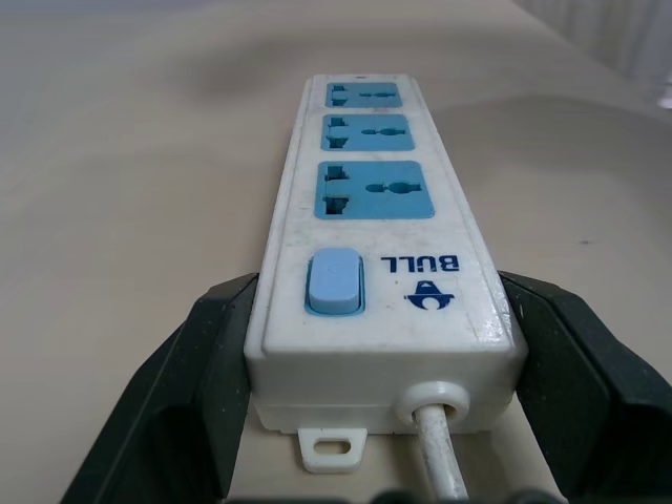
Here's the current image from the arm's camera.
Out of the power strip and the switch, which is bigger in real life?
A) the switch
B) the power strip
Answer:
B
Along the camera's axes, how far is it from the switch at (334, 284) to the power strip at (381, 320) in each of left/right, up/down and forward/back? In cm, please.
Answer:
0.9 cm to the right / 0.7 cm down / 0.3 cm back.
